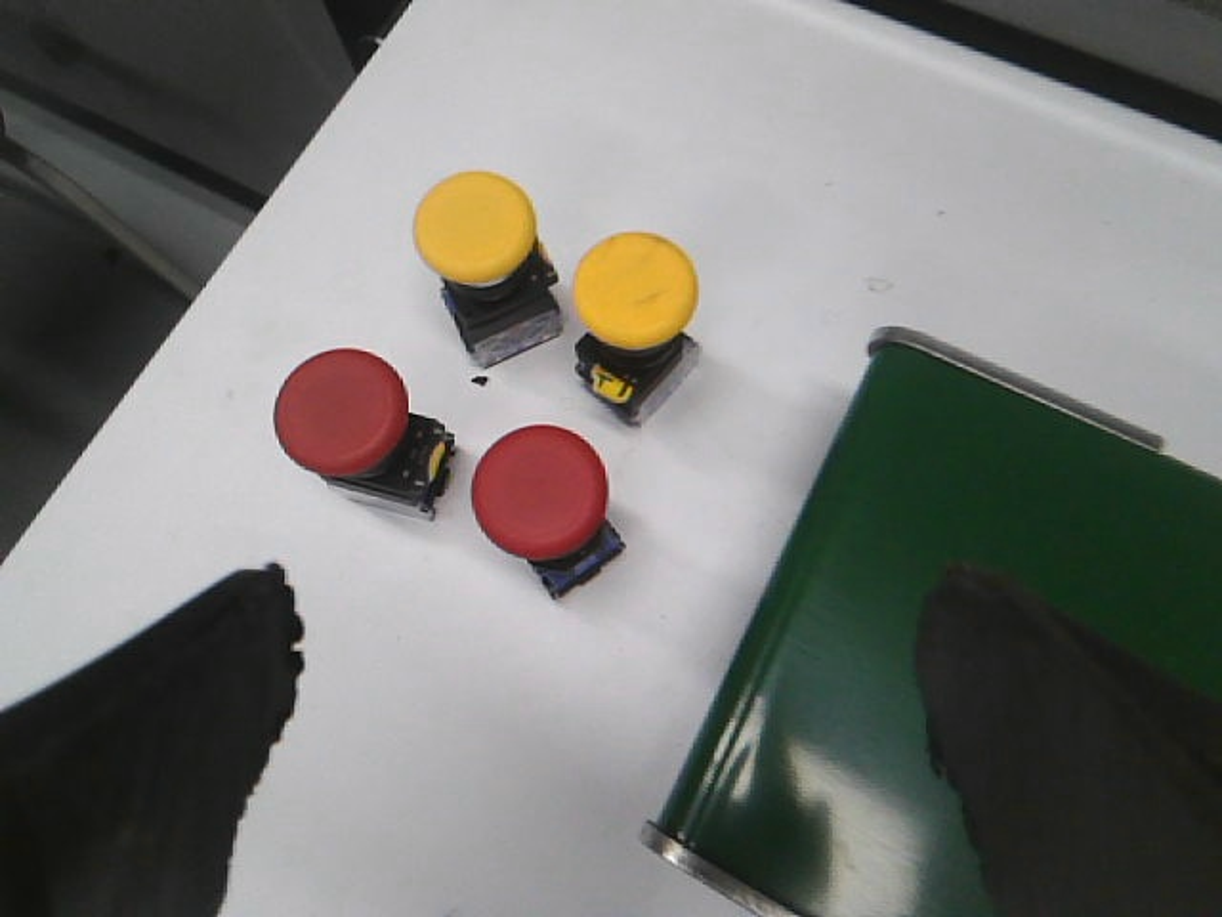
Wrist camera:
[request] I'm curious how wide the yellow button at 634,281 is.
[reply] 3.7 cm
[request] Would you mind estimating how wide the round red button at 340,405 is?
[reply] 3.8 cm
